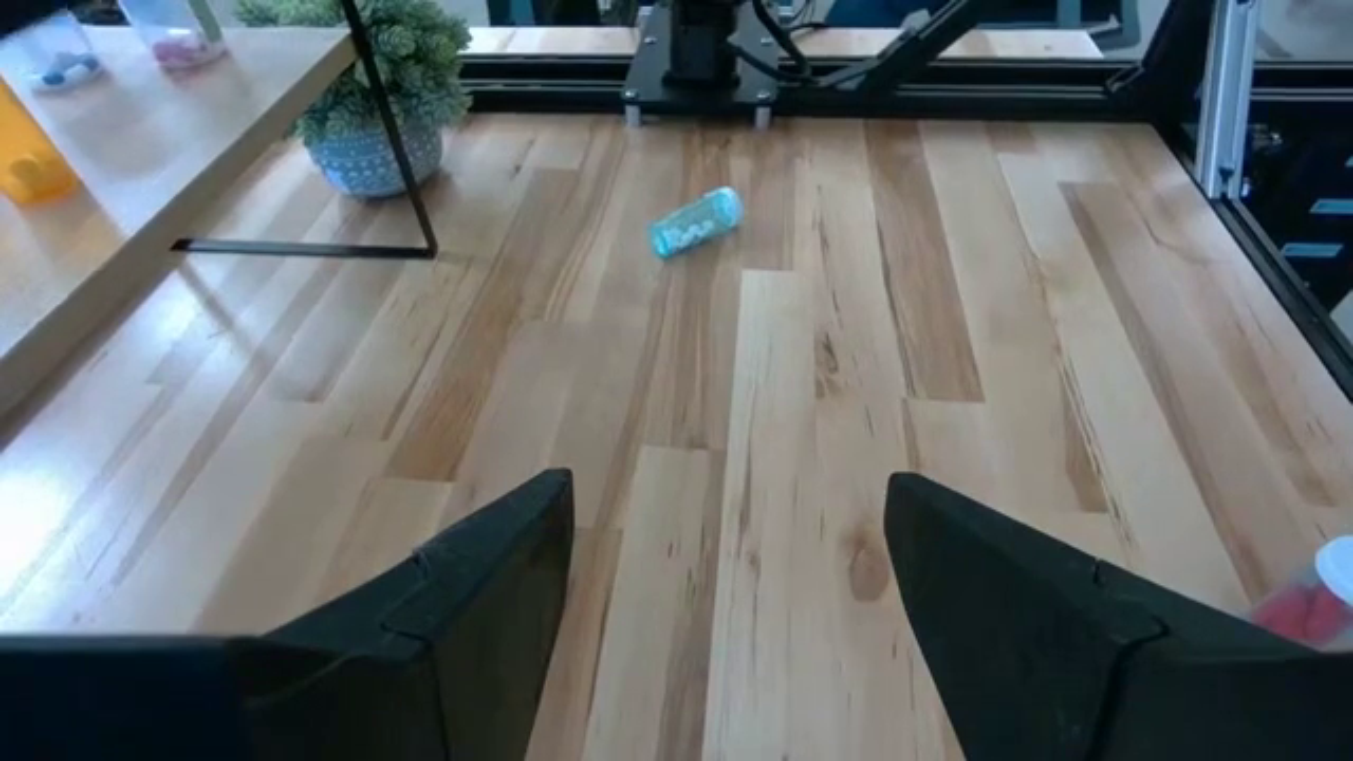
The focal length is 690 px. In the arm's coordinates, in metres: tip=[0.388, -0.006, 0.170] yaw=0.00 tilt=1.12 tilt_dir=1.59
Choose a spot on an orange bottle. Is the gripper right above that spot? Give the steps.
Orange bottle: at (39, 178)
Spot straight below the gripper: below the picture
Gap right in the picture ~ -0.254 m
Gap up in the picture ~ 0.171 m
Picture right, in the arm's axes = (cos(yaw), sin(yaw)) = (cos(0.00), sin(0.00)) = (1.000, 0.000)
Picture up, in the arm's axes = (-sin(yaw), cos(yaw)) = (0.000, 1.000)
Move = gap right * picture right + gap up * picture up = -0.254 * (1.000, 0.000) + 0.171 * (0.000, 1.000) = (-0.254, 0.171) m
Target = tip + move = (0.388, -0.006) + (-0.254, 0.171) = (0.134, 0.165) m
Length of the move = sqrt((-0.254)**2 + 0.171**2) = 0.306 m
Lined up (within 0.02 m)? 0.306 >= 0.02, so no
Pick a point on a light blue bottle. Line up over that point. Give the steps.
Light blue bottle: at (702, 220)
Spot straight below the gripper: below the picture
Gap right in the picture ~ -0.004 m
Gap up in the picture ~ 0.332 m
Picture right, in the arm's axes = (cos(yaw), sin(yaw)) = (cos(0.00), sin(0.00)) = (1.000, 0.000)
Picture up, in the arm's axes = (-sin(yaw), cos(yaw)) = (0.000, 1.000)
Move = gap right * picture right + gap up * picture up = -0.004 * (1.000, 0.000) + 0.332 * (0.000, 1.000) = (-0.004, 0.332) m
Target = tip + move = (0.388, -0.006) + (-0.004, 0.332) = (0.384, 0.326) m
Length of the move = sqrt((-0.004)**2 + 0.332**2) = 0.332 m
Lined up before moving (within 0.02 m)? 0.332 >= 0.02, so no
